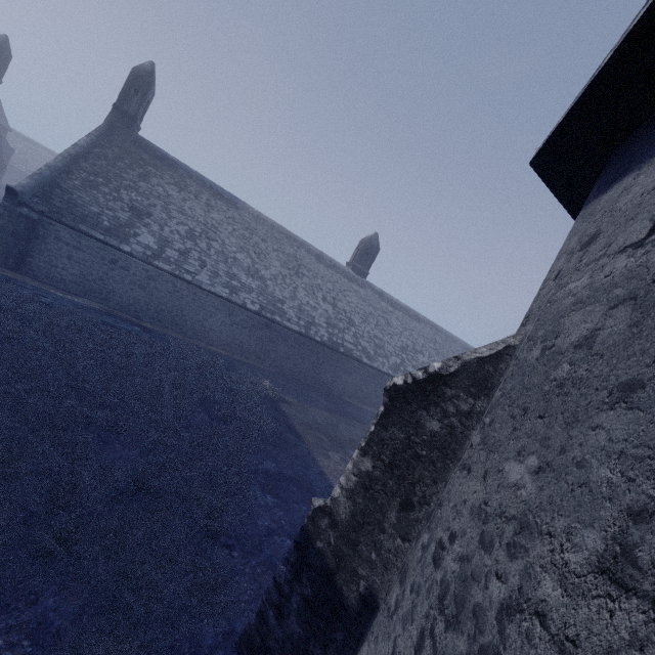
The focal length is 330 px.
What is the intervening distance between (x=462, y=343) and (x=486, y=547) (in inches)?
1435

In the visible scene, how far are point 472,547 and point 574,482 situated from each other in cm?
97

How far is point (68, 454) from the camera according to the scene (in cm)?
554

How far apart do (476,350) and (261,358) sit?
691 inches

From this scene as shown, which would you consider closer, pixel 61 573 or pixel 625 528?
pixel 625 528

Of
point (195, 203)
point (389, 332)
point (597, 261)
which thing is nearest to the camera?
point (597, 261)

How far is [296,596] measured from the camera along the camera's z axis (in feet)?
13.1

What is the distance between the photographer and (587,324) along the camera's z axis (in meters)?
2.18

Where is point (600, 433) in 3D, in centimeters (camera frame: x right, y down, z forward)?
(130, 51, 157)

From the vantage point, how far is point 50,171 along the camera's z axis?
15.1 m

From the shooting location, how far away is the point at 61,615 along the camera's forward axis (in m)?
3.75

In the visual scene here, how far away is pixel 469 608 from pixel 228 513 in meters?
5.44

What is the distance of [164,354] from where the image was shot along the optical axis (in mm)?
13078

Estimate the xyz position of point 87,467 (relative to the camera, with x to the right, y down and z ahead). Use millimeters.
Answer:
(-4013, 2336, 5477)

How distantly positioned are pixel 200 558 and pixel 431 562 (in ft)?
12.5

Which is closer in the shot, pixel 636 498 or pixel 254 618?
pixel 636 498

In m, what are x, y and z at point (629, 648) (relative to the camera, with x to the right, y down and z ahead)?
(0.91, 0.97, 0.99)

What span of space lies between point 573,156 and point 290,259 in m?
21.1

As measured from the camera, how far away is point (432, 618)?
2203 mm

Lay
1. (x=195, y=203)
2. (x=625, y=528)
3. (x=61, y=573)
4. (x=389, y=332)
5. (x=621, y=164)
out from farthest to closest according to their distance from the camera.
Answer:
(x=389, y=332), (x=195, y=203), (x=61, y=573), (x=621, y=164), (x=625, y=528)

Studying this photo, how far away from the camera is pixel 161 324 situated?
17.3 metres

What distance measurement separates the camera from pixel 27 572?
3844 millimetres

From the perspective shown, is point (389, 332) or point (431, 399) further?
point (389, 332)
